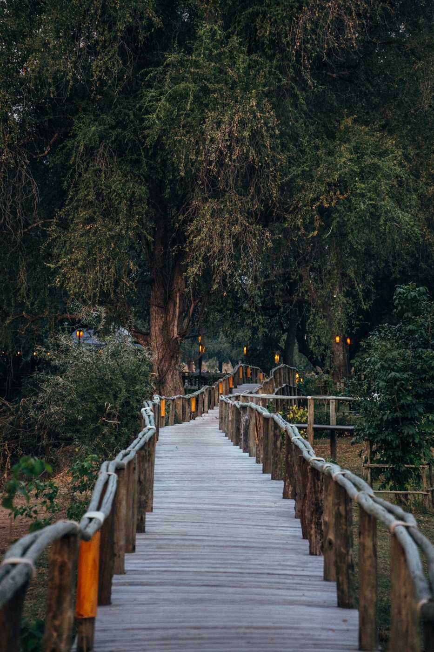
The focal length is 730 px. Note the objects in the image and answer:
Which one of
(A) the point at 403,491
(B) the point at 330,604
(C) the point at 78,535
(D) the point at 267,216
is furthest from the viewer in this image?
(D) the point at 267,216

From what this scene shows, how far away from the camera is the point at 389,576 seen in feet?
31.8

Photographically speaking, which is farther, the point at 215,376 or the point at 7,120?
the point at 215,376

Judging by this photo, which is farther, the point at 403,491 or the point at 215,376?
the point at 215,376

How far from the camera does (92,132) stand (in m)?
20.2

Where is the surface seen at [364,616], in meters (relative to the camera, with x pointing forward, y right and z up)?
(4.59, 0.92, -1.82)

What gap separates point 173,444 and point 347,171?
9.47 meters

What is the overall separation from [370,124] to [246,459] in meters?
13.8

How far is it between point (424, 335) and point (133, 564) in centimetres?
993

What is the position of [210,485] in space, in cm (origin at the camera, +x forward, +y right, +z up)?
(1078, -10, -235)

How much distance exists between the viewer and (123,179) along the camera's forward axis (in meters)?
21.0

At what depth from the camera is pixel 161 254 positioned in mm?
25125

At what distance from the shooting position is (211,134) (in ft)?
63.8

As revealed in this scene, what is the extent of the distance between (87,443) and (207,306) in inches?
469

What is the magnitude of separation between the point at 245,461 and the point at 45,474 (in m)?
11.4

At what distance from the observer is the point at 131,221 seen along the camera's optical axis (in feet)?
68.3

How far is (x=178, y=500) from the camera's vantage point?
31.6ft

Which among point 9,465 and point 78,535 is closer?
point 78,535

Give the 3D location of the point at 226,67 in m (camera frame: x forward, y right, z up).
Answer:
(20.23, 0.26, 7.13)

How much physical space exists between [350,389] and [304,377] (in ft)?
59.0

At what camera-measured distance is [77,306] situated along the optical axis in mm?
21547

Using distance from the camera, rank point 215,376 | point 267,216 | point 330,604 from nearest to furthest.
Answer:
point 330,604 < point 267,216 < point 215,376

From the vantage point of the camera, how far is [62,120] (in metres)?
22.7
